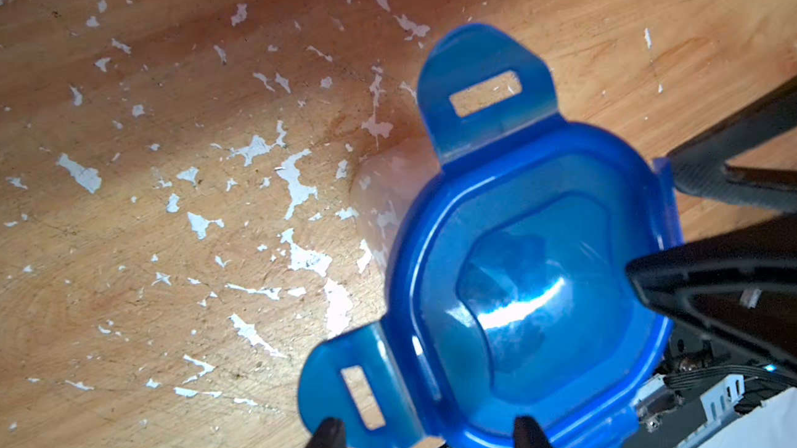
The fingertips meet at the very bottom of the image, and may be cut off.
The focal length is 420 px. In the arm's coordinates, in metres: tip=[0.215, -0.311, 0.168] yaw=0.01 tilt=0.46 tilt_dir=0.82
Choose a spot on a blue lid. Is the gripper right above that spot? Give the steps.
Blue lid: at (518, 329)
Spot straight below the gripper: (420, 419)
Offset right in the image ≈ 0.027 m
Offset up in the image ≈ 0.019 m
Image right, in the arm's axes = (cos(yaw), sin(yaw)) = (cos(0.01), sin(0.01)) = (1.000, 0.010)
Image up, in the arm's axes = (-sin(yaw), cos(yaw)) = (-0.010, 1.000)
Move = offset right × image right + offset up × image up = 0.027 × (1.000, 0.010) + 0.019 × (-0.010, 1.000) = (0.027, 0.019) m
New position = tip + move = (0.215, -0.311) + (0.027, 0.019) = (0.242, -0.292) m
Length of the move = √(0.027² + 0.019²) = 0.033 m
Lined up (within 0.02 m)? 0.033 ≥ 0.02, so no
